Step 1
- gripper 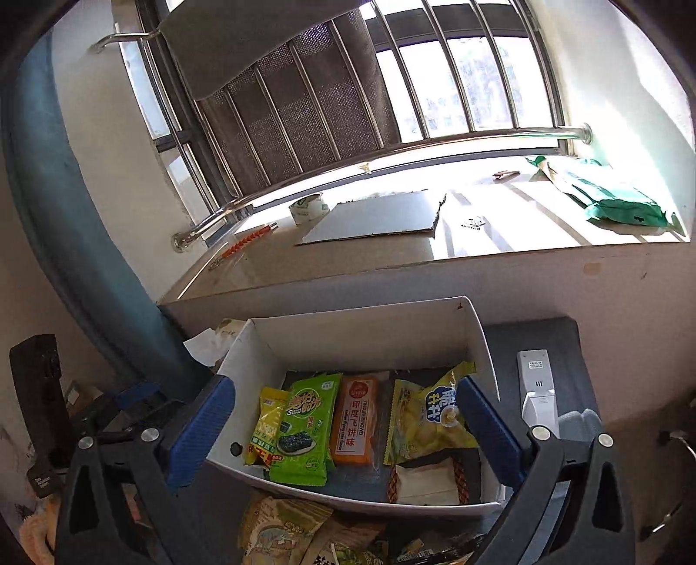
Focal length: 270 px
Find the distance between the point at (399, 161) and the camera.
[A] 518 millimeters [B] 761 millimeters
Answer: [B]
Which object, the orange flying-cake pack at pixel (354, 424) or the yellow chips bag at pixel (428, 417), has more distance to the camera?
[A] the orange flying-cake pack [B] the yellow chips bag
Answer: [A]
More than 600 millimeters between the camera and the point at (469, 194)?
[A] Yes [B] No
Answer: [B]
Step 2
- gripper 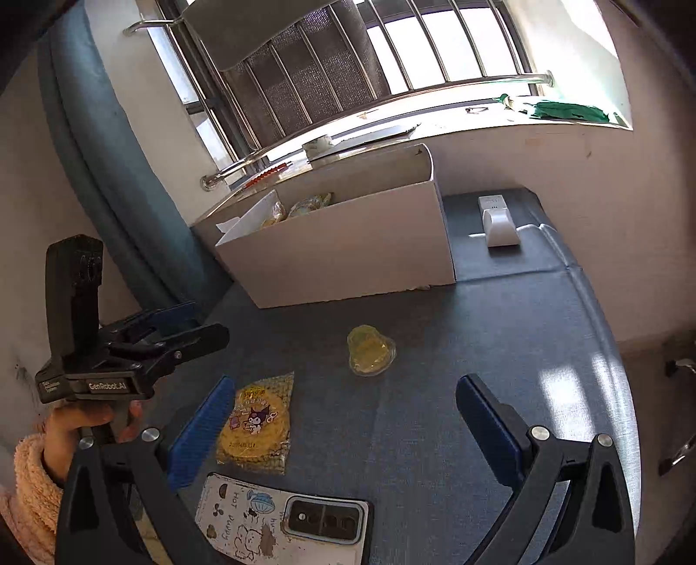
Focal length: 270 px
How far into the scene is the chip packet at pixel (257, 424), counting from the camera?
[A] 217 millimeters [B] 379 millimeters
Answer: [A]
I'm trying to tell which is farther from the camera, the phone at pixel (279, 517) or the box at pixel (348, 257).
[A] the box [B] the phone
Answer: [A]
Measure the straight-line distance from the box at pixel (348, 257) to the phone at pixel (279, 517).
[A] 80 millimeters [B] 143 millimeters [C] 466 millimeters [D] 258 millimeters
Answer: [D]
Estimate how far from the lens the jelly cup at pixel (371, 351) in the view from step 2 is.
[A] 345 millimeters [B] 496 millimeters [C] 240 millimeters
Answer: [C]
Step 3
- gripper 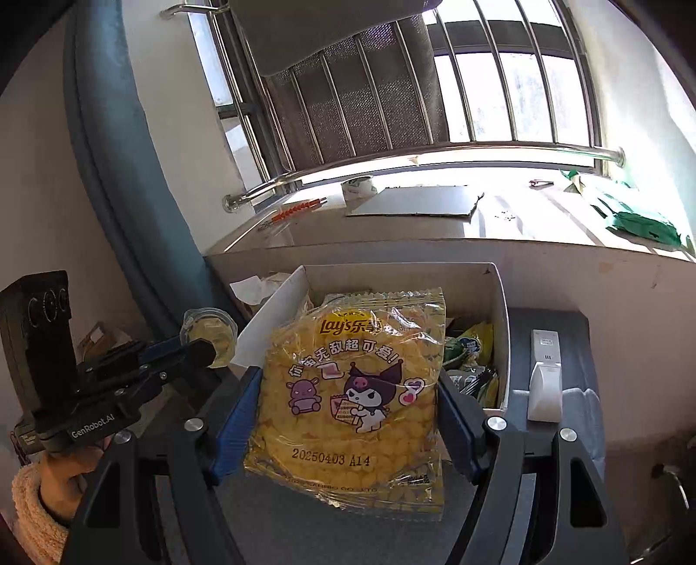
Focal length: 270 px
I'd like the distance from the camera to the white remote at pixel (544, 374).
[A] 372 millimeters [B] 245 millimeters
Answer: [B]
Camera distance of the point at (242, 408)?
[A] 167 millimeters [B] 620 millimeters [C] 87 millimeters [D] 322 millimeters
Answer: [C]
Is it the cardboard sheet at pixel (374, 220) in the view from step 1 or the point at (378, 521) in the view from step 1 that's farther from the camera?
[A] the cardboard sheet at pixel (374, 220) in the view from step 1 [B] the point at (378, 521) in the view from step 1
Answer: [A]
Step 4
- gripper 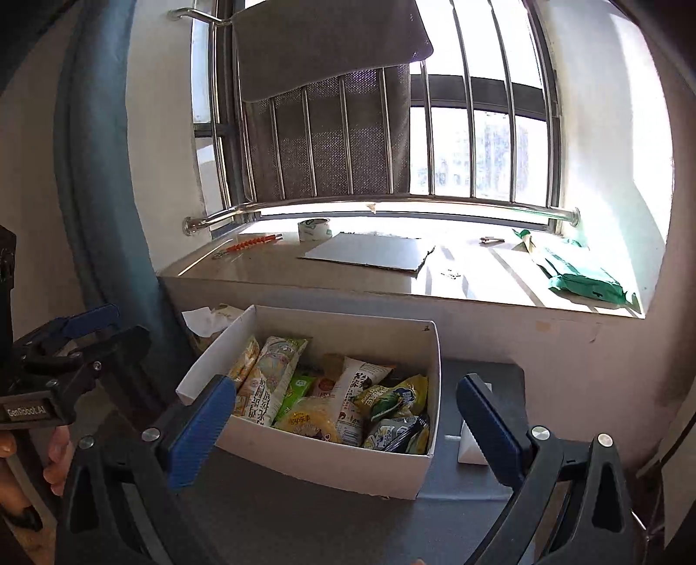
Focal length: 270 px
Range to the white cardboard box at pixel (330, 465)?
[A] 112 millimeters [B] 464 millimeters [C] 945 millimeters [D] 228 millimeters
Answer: [D]
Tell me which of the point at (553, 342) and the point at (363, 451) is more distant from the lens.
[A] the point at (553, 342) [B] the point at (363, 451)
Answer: [A]
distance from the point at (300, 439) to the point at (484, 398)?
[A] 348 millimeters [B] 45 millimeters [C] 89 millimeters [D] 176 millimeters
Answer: [D]
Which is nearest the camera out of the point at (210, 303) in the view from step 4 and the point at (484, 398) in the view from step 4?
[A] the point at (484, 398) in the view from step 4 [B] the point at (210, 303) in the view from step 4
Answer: [A]
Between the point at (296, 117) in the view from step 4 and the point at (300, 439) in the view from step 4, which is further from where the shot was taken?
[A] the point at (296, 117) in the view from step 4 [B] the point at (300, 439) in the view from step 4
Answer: [A]
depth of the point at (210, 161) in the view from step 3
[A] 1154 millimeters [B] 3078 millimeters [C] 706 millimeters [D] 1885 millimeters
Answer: [C]
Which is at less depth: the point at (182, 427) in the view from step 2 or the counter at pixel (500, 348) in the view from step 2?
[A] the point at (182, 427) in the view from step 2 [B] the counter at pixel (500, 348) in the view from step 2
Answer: [A]
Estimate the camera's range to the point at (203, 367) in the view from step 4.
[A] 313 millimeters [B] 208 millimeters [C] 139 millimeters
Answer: [A]
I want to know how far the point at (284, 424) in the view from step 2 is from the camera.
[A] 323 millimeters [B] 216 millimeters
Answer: [B]
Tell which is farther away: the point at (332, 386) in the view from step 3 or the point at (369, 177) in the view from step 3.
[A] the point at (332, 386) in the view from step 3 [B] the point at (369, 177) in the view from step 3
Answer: [B]
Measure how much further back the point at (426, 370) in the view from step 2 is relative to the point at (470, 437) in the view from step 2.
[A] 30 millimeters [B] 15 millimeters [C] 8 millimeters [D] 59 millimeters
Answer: [D]
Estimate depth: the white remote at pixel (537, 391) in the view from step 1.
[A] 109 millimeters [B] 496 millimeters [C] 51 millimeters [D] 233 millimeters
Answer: [D]
